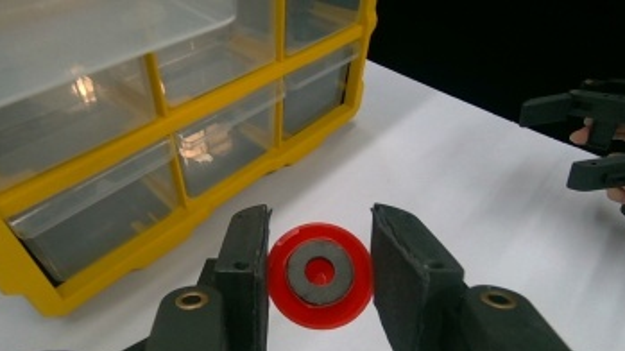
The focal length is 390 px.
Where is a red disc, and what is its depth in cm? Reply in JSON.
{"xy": [323, 317], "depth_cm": 8.7}
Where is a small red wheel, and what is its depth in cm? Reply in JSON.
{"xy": [319, 262], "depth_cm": 8.8}
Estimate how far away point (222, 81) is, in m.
0.31
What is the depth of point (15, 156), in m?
0.22
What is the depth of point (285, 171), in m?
0.42
